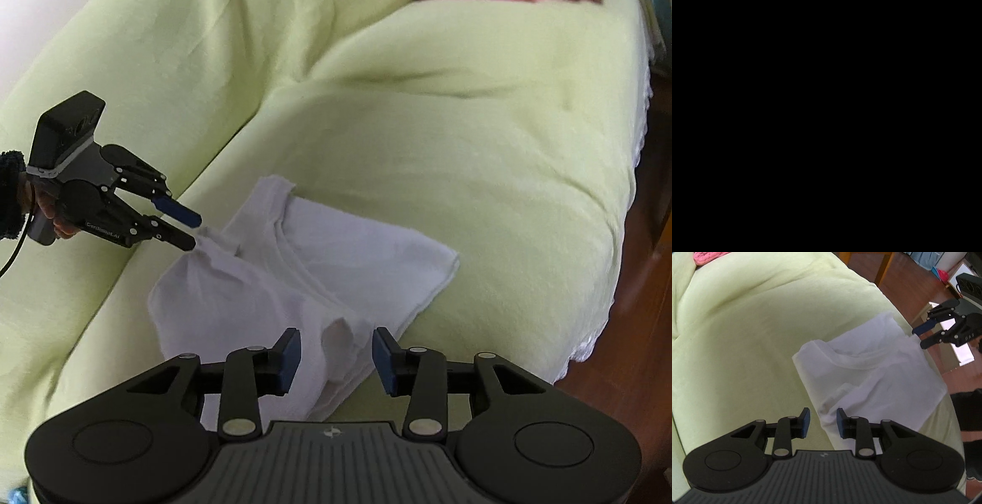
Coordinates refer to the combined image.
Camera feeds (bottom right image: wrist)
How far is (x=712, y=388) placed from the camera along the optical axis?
0.187 m

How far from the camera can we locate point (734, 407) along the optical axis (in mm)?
184

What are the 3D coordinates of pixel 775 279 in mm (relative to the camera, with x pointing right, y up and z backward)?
(-120, 238, -275)

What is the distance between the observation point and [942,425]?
0.647ft

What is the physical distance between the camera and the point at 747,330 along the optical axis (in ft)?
0.723

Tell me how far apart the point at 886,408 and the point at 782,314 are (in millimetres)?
230

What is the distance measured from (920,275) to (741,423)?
2.089 metres

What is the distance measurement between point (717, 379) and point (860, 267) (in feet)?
4.441

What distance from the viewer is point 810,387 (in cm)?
18.8

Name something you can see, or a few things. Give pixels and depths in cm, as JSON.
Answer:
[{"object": "white shirt", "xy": [875, 376], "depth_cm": 20.1}, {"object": "green bed", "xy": [739, 339], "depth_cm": 21.5}]

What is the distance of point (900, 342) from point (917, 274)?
181.2cm

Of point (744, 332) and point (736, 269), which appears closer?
point (744, 332)

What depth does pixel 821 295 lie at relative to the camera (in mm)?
258

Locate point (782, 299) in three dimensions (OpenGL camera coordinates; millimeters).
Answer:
(-84, 153, -247)

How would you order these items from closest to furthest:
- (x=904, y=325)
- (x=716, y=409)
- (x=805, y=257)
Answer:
1. (x=716, y=409)
2. (x=904, y=325)
3. (x=805, y=257)

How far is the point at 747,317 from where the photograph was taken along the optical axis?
0.229 m

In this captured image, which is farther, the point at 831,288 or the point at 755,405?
the point at 831,288

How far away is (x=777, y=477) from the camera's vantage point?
0.042 meters
